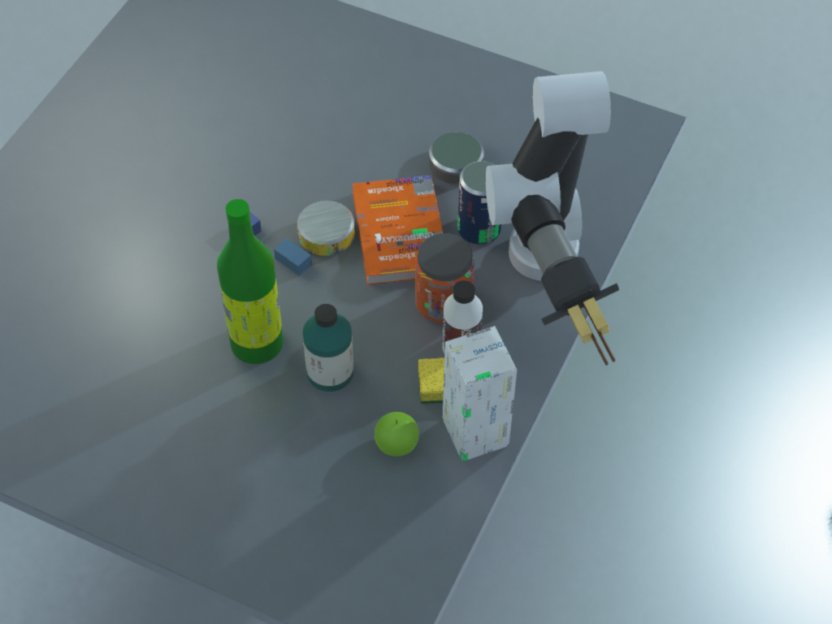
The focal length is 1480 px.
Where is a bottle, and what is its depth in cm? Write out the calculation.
Location: (328, 349)
Opposite edges: (304, 349), (352, 346)
Size in pixels = sqrt((352 - 304)**2 + (349 - 346)**2) = 48 px
True size ~ 6.5 cm
Depth = focal length * true size / size in pixels = 1480 * 6.5 / 48 = 200.4 cm
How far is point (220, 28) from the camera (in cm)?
250.0
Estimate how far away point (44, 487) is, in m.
1.987
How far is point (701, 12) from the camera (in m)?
3.396
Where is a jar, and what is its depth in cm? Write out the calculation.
Location: (440, 272)
Opposite edges: (415, 278), (473, 278)
Size in pixels = 473 - 415 = 58 px
True size ~ 8.1 cm
Depth = focal length * true size / size in pixels = 1480 * 8.1 / 58 = 206.7 cm
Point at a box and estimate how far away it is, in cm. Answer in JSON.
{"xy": [478, 392], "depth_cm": 188.3}
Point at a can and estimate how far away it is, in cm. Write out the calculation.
Location: (453, 155)
Opposite edges: (433, 174), (472, 136)
Size in pixels = sqrt((472 - 433)**2 + (174 - 136)**2) = 54 px
True size ~ 8.8 cm
Depth = focal length * true size / size in pixels = 1480 * 8.8 / 54 = 241.2 cm
